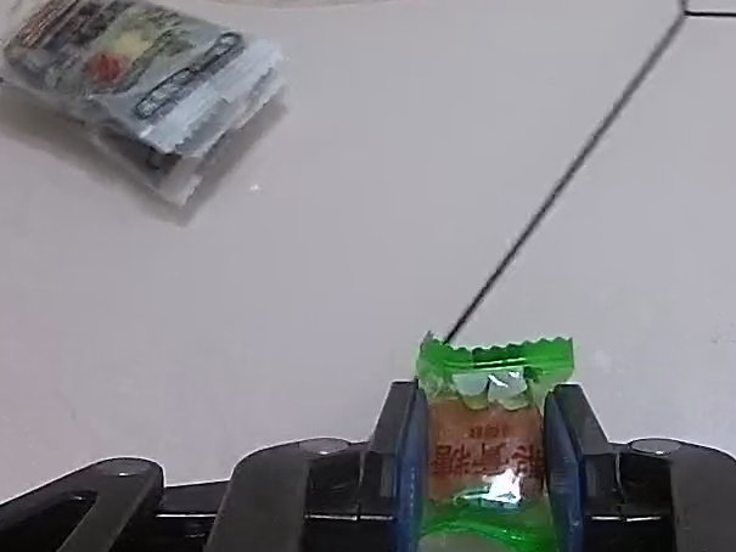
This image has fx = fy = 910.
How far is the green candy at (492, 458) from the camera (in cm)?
14.9
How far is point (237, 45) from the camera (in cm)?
21.8
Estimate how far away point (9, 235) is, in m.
0.21
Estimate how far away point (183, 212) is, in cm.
21.4
